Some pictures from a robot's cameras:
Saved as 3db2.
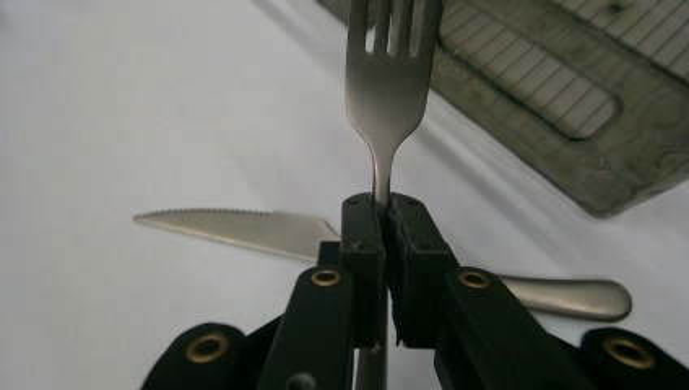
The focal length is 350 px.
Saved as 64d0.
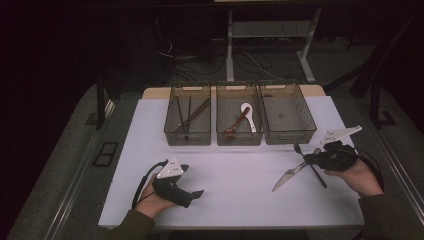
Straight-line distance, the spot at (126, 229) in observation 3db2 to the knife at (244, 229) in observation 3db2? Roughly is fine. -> roughly 0.06 m
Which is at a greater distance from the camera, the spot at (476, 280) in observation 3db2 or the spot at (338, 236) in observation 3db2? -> the spot at (338, 236) in observation 3db2
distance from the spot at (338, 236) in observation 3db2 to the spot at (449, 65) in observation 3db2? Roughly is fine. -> roughly 0.10 m
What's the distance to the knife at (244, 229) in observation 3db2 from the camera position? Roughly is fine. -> roughly 0.17 m
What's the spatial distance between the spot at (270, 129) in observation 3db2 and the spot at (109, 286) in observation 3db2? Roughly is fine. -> roughly 0.11 m
